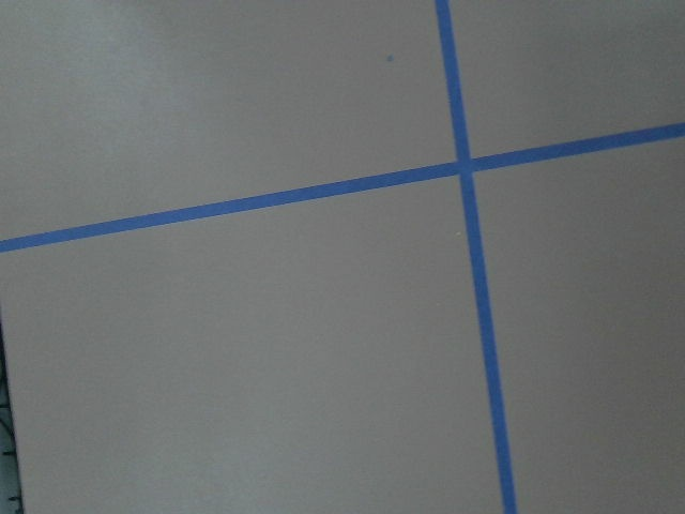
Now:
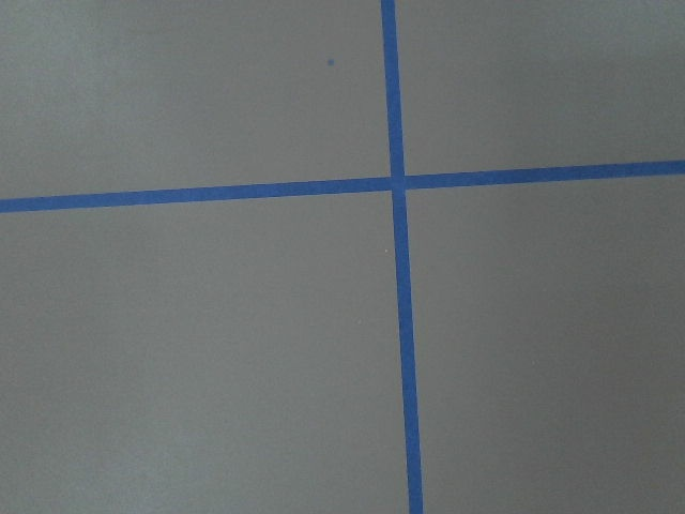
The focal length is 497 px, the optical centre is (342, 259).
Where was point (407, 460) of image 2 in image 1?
[494, 433]
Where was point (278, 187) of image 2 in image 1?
[350, 182]
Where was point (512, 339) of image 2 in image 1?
[591, 310]
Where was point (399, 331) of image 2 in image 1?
[477, 309]
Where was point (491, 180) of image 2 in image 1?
[558, 155]
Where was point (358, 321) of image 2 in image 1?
[436, 303]
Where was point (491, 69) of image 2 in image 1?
[549, 46]
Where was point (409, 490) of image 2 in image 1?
[499, 462]
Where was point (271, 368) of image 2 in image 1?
[356, 353]
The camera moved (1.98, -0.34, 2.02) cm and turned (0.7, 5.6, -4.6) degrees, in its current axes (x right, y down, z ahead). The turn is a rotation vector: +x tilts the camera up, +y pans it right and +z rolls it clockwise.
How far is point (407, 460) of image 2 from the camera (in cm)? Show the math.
Same point in image 1: (494, 433)
Lens distortion: small
Without the rotation = (494, 433) rotated by (-0.7, -5.6, 4.6) degrees = (429, 445)
Parallax in x = 429 - 407 = 22 px
Pixels from centre = 429 - 342 = 87 px
Depth = (focal length * move right - pixels from centre * move ahead) / parallax = (497 * 1.98 - 87 * 2.02) / 22 = (984.06 - 175.74) / 22 = 808.32 / 22 = 36.7 cm
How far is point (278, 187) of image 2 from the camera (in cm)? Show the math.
Same point in image 1: (350, 182)
Lens distortion: small
Without the rotation = (350, 182) rotated by (-0.7, -5.6, 4.6) degrees = (307, 187)
Parallax in x = 307 - 278 = 29 px
Pixels from centre = 307 - 342 = -35 px
Depth = (focal length * move right - pixels from centre * move ahead) / parallax = (497 * 1.98 - (-35) * 2.02) / 29 = (984.06 - (-70.7)) / 29 = 1054.76 / 29 = 36.4 cm
